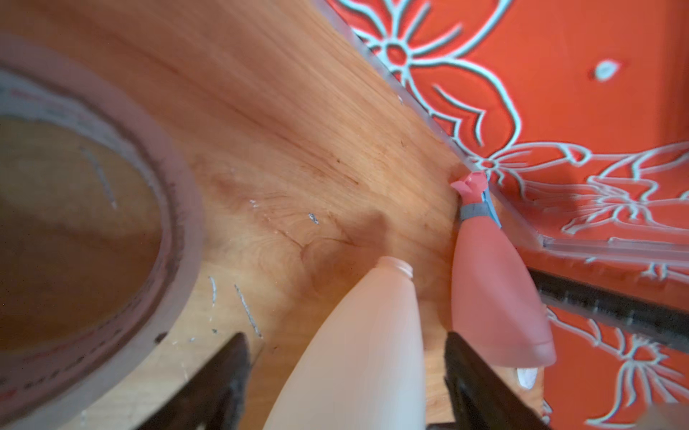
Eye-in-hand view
- So how far away from us is the surface at column 315, row 198 in this picture? Tell me briefly.
- 16.4 centimetres or so.
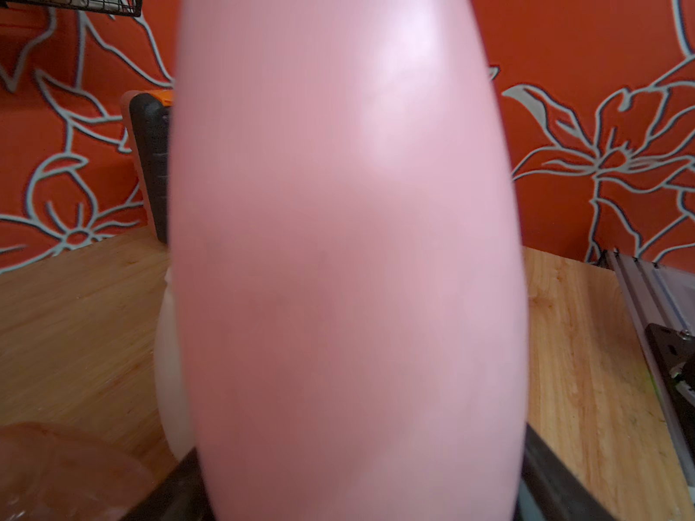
- So how far away from us is the surface at column 84, row 353 in this picture? Tell me briefly.
- 29.8 centimetres or so.
